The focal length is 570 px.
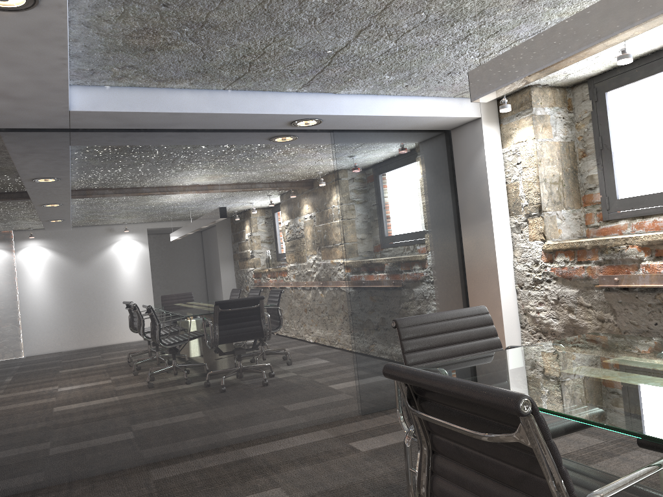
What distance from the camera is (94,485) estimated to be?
124 inches

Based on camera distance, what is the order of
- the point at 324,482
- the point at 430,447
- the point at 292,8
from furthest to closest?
1. the point at 324,482
2. the point at 292,8
3. the point at 430,447

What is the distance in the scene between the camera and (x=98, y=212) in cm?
340

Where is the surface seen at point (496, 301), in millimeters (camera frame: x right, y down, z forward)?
(1187, 379, 4121)

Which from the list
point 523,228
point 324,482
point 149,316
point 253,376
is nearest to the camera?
point 324,482

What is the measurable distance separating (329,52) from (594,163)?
209 cm

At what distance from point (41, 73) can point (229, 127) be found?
1.37 meters

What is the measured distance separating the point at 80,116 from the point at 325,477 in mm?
2310

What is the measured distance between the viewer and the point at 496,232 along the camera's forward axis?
4099 millimetres

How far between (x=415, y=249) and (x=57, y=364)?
8.16 ft

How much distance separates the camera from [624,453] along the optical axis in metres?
2.84

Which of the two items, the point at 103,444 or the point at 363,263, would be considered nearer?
the point at 103,444

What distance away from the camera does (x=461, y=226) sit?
174 inches

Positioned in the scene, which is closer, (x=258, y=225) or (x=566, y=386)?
(x=566, y=386)

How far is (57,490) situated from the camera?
10.3 feet

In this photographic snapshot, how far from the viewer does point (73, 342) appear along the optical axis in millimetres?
3304

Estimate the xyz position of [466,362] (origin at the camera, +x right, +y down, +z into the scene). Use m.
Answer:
(0.46, 0.39, 1.94)

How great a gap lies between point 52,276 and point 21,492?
3.92 ft

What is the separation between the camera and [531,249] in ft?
13.0

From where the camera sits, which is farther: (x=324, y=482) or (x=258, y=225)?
(x=258, y=225)

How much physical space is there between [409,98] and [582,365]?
2.55 metres

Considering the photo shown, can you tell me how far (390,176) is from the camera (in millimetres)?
4215

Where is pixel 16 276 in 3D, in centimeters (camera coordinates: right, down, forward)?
(-176, 16, 321)
